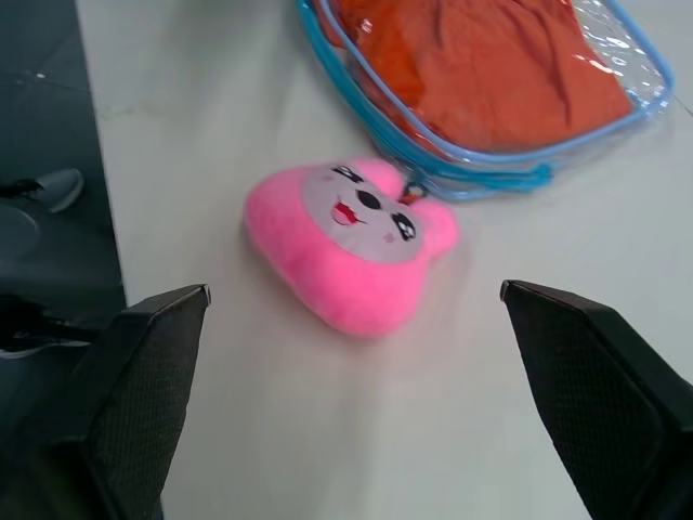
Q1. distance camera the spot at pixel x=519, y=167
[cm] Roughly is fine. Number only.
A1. 24

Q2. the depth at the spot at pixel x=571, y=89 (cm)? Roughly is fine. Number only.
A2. 27

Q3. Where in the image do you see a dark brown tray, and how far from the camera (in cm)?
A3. No dark brown tray visible.

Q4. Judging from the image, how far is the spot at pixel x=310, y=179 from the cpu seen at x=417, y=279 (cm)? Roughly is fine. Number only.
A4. Not found.

